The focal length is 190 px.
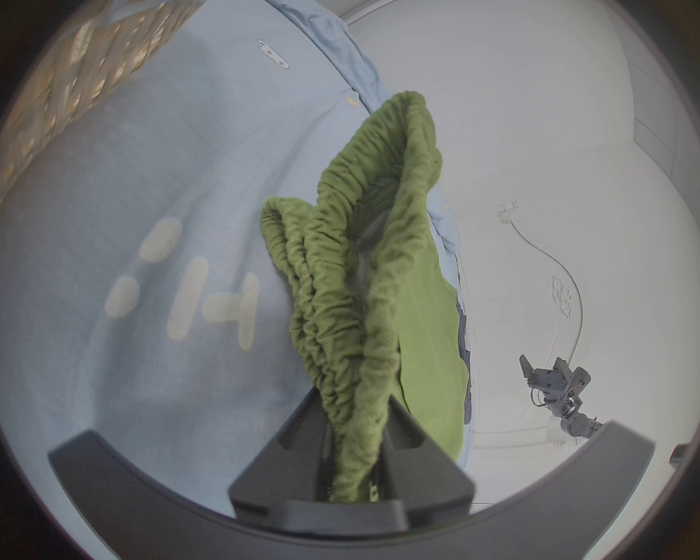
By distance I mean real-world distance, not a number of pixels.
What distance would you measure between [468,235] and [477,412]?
3.469 ft

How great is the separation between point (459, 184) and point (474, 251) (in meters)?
0.836

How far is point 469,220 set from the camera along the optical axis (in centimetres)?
117.2

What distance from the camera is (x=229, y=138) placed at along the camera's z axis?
69 mm

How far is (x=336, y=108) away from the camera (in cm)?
19.4

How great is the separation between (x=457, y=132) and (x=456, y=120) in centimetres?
10.4

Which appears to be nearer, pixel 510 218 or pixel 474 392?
pixel 474 392

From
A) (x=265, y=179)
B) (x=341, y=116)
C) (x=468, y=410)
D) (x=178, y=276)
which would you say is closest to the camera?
(x=178, y=276)

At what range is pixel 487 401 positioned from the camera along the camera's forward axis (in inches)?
26.37

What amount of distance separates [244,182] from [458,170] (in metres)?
1.858

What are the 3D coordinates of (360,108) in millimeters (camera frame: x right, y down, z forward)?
(22, -343, 298)

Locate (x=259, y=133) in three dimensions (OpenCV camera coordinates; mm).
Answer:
(-52, -84, 85)

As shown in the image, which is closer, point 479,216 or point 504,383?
point 504,383

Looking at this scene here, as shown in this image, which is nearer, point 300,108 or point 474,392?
point 300,108

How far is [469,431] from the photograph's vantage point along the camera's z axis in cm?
59.4

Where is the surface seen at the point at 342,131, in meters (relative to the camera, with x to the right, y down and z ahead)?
(-0.008, -0.175, 0.187)

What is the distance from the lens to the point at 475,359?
798 millimetres

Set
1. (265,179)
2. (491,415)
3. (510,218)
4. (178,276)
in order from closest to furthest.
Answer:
(178,276) → (265,179) → (491,415) → (510,218)

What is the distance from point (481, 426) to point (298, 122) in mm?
1148

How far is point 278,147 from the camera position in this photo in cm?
9.7

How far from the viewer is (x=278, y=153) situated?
3.77 inches

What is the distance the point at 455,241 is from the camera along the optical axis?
78.1cm

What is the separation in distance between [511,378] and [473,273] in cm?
61.8
